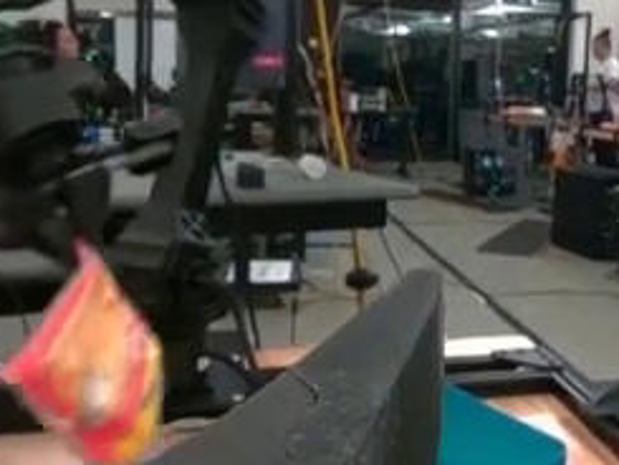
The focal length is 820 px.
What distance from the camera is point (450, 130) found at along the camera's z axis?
5.690m

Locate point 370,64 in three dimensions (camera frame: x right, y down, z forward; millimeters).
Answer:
(432, -1175, 5689)

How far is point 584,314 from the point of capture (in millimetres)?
3618

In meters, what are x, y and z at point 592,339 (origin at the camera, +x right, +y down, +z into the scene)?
(1.172, 0.452, 3.289)

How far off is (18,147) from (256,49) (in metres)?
0.303

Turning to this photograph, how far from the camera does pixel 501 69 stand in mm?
5497

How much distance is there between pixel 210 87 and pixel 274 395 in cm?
71.5

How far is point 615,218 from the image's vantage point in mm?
4529

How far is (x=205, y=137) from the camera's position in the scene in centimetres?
77.2

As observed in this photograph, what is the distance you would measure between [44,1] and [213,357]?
36.8 centimetres

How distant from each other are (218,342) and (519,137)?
501.1 cm

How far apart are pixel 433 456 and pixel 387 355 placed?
0.076ft

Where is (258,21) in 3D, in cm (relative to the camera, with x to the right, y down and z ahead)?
(-4.5, -20.1, 79.0)

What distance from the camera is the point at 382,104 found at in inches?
224.44

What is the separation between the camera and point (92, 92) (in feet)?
1.840

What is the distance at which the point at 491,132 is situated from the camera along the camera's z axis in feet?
18.390

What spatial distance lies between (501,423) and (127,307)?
0.275 meters

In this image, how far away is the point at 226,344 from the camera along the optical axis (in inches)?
35.24
